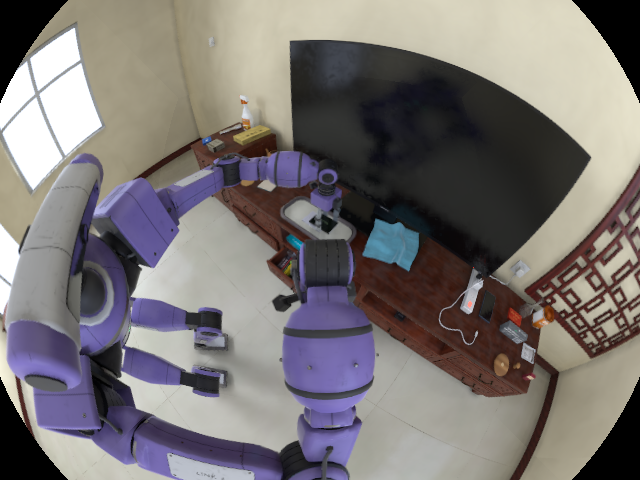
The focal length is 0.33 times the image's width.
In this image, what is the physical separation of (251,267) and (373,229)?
0.77 m

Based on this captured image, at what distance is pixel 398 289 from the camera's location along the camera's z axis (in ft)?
2.50

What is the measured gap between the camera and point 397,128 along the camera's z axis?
607 mm

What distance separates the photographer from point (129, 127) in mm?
1368

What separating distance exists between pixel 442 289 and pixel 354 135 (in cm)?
72.1

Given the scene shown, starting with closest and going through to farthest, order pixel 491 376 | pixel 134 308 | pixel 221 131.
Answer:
pixel 134 308, pixel 491 376, pixel 221 131

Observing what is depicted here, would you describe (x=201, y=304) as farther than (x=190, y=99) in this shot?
No

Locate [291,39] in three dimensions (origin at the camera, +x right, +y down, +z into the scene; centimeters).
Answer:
(-14.4, -101.4, 70.9)

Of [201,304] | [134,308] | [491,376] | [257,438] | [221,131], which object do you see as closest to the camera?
[134,308]

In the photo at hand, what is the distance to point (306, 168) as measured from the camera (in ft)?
2.04

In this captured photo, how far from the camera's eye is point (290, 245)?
1056mm

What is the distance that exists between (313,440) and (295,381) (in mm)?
96

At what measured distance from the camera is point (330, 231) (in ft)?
2.79

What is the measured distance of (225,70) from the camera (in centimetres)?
113.0

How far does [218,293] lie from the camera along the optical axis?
1130 millimetres

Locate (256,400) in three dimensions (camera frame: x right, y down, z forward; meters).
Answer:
(-0.314, 0.793, 0.791)

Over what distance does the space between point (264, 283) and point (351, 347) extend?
3.462ft

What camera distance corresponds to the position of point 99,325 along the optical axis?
16.7cm

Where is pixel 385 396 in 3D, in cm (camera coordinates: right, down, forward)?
(33.1, 79.0, 81.7)

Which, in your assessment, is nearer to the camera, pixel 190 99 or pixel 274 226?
pixel 274 226

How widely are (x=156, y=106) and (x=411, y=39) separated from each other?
2.52m

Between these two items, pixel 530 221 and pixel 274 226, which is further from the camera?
pixel 274 226

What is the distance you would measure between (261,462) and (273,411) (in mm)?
822
